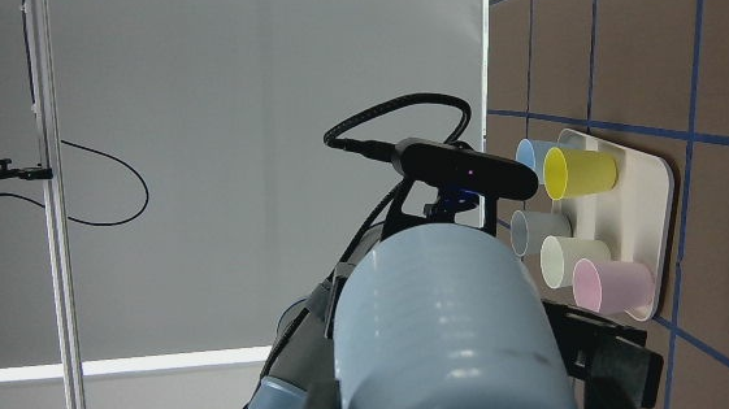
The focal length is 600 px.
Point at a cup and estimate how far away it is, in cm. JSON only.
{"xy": [573, 172], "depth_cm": 84.6}
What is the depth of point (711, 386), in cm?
68.5
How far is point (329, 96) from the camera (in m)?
1.568
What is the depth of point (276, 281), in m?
1.644
